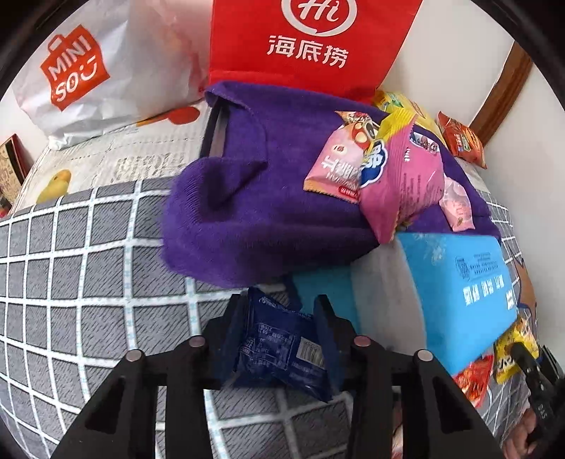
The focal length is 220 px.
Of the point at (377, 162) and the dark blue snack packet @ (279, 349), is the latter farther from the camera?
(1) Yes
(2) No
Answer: 2
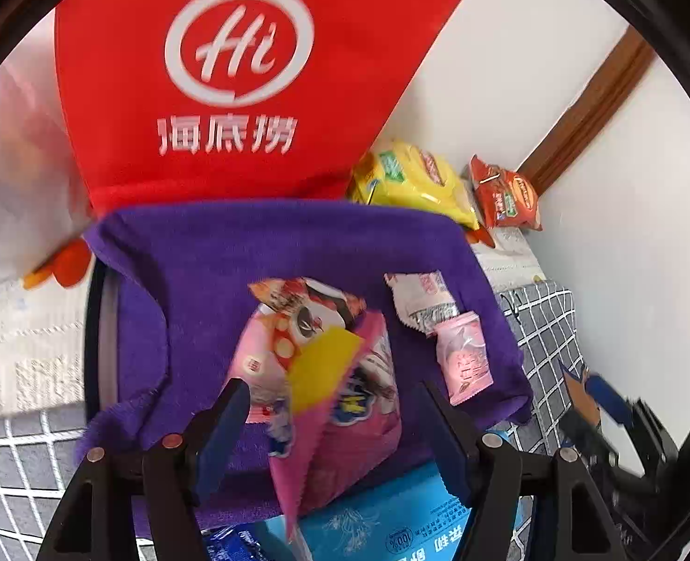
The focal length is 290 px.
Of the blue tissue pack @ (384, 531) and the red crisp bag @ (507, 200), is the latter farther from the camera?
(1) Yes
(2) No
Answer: 1
